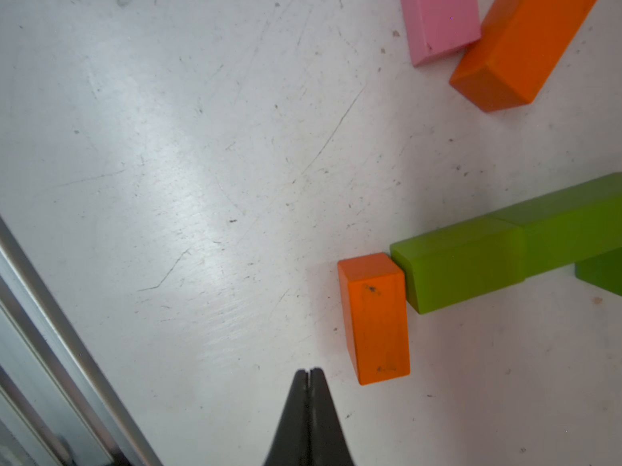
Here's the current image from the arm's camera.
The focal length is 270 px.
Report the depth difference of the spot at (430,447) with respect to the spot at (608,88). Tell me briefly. 5.5 centimetres more distance.
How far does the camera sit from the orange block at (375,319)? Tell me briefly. 14.1 centimetres or so.
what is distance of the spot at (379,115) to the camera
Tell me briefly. About 14.5 centimetres from the camera.
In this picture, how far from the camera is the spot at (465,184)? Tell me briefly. Looks like 15.8 centimetres.
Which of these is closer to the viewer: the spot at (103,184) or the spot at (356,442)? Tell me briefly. The spot at (103,184), it seems.
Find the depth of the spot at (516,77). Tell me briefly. The depth is 12.3 centimetres.
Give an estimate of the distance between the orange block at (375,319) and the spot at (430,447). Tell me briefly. They're about 14.3 centimetres apart.
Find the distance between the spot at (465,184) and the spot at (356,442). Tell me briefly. They're about 18.5 centimetres apart.
